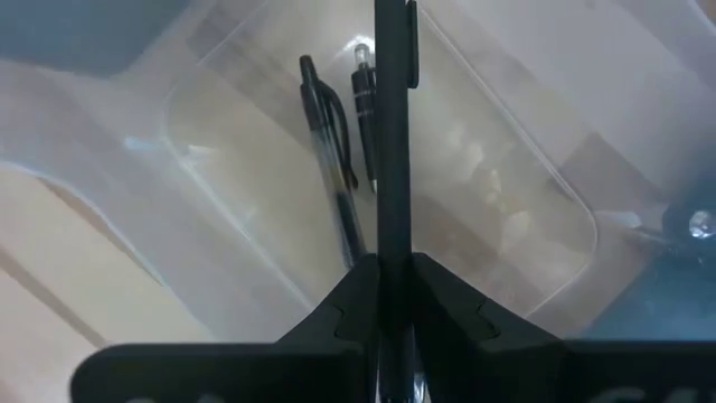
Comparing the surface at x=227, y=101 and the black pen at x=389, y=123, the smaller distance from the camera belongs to the black pen at x=389, y=123.
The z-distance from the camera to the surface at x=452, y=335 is 3 inches.
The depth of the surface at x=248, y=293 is 6 inches.
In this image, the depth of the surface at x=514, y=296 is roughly 6 inches.
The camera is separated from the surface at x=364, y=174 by 6 inches.
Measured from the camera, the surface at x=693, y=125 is 6 inches away.
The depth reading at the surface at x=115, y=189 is 6 inches.
